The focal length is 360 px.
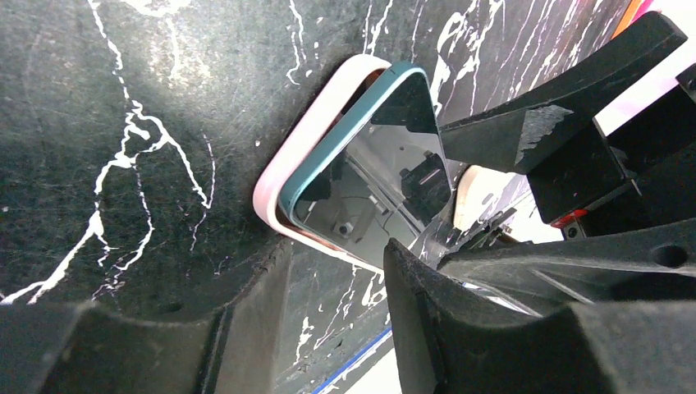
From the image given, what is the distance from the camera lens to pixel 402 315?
106 mm

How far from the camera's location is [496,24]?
0.206 meters

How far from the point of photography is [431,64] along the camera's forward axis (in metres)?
0.175

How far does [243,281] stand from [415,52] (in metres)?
0.126

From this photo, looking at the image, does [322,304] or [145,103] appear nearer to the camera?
[145,103]

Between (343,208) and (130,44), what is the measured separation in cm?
8.3

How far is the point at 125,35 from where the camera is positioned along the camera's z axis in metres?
0.077

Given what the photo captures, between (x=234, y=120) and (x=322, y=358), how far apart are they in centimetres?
21.5

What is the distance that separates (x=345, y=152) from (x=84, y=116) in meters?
0.072

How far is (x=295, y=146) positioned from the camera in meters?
0.122

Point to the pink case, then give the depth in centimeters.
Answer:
(308, 135), 12.2 centimeters

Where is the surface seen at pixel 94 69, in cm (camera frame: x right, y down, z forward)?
(-5.3, -2.8, 7.6)

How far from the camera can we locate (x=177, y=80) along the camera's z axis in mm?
90

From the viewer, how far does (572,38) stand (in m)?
0.337

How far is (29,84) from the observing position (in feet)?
0.227

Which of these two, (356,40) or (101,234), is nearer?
(101,234)

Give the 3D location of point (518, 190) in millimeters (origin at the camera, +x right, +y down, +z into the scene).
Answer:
(255, -14, 509)

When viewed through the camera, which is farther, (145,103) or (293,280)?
(293,280)
